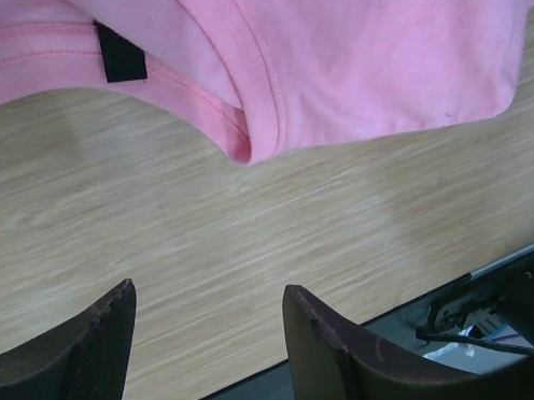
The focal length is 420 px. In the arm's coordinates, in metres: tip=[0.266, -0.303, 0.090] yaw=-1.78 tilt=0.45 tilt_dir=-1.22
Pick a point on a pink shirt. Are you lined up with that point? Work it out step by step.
Pink shirt: pixel (277, 63)
Going straight down, the gripper lands at: (153, 187)
Offset right in the picture ~ 0.054 m
Offset up in the picture ~ 0.058 m
Picture right, in the arm's axes = (cos(yaw), sin(yaw)) = (cos(-1.78), sin(-1.78)) = (-0.208, -0.978)
Picture up, in the arm's axes = (-sin(yaw), cos(yaw)) = (0.978, -0.208)
Move = offset right * picture right + offset up * picture up = 0.054 * (-0.208, -0.978) + 0.058 * (0.978, -0.208) = (0.045, -0.065) m
Target = tip + move = (0.266, -0.303) + (0.045, -0.065) = (0.311, -0.368) m
Length of the move = sqrt(0.045**2 + (-0.065)**2) = 0.079 m
Lined up (within 0.02 m)? 0.079 >= 0.02, so no
